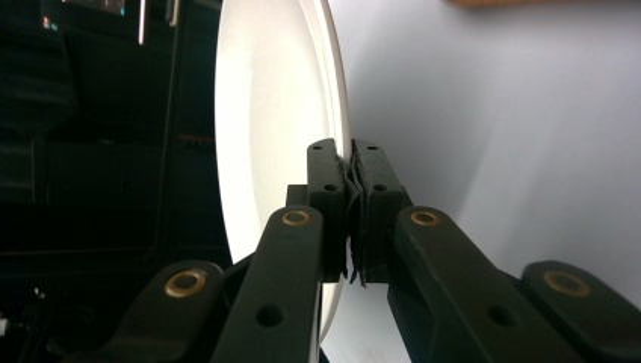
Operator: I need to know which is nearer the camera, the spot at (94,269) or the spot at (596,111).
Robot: spot at (596,111)
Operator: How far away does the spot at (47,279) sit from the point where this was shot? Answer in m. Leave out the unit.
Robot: 1.12
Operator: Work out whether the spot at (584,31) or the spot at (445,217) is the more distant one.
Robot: spot at (584,31)
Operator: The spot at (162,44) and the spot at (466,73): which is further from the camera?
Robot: spot at (162,44)
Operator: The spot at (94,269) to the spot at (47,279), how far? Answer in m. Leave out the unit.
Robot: 0.14
